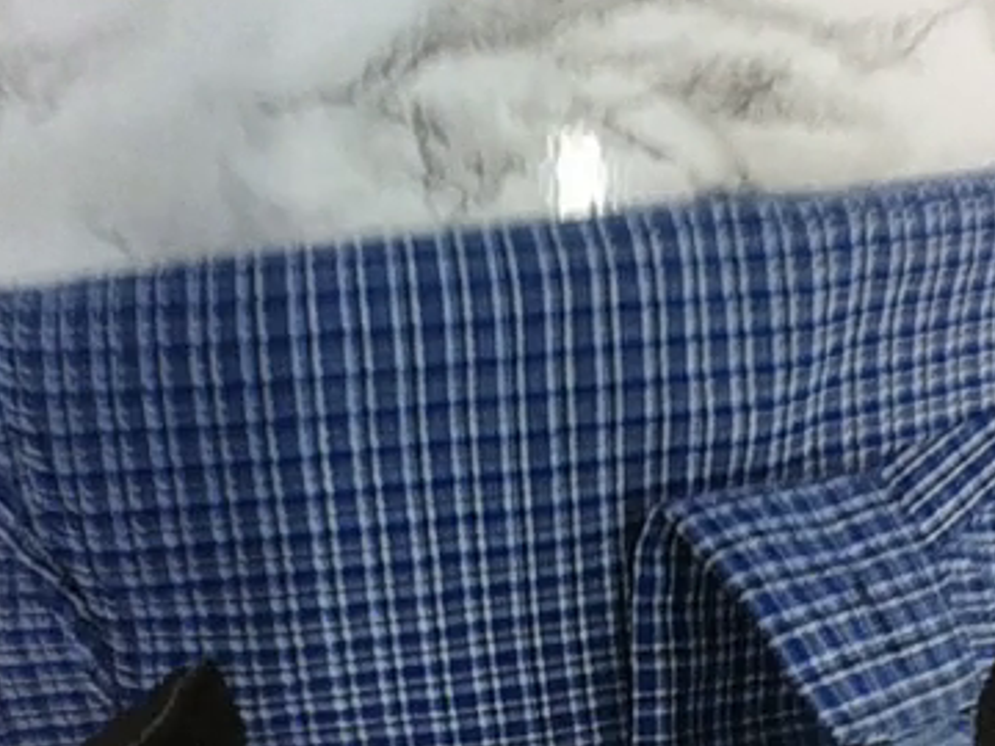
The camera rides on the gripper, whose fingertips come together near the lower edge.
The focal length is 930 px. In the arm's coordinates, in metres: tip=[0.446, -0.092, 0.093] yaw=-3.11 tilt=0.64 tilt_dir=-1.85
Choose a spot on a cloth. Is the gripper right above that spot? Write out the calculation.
Cloth: at (598, 548)
Spot straight below the gripper: (525, 601)
Offset right in the image ≈ 0.013 m
Offset up in the image ≈ 0.010 m
Image right, in the arm's axes = (cos(yaw), sin(yaw)) = (cos(-3.11), sin(-3.11)) = (-1.000, -0.032)
Image up, in the arm's axes = (-sin(yaw), cos(yaw)) = (0.032, -1.000)
Move = offset right × image right + offset up × image up = 0.013 × (-1.000, -0.032) + 0.010 × (0.032, -1.000) = (-0.013, -0.010) m
Target = tip + move = (0.446, -0.092) + (-0.013, -0.010) = (0.433, -0.102) m
Length of the move = √((-0.013)² + (-0.010)²) = 0.016 m
Lined up (within 0.02 m)? 0.016 < 0.02, so yes
